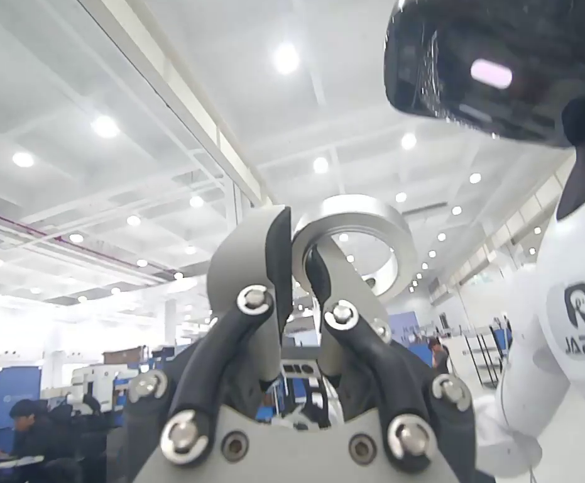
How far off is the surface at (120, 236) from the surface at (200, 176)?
2.83 metres.
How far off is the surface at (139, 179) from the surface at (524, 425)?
6.56 metres.
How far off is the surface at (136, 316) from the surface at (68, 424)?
5.09 metres.
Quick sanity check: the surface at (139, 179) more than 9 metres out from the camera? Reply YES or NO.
NO.
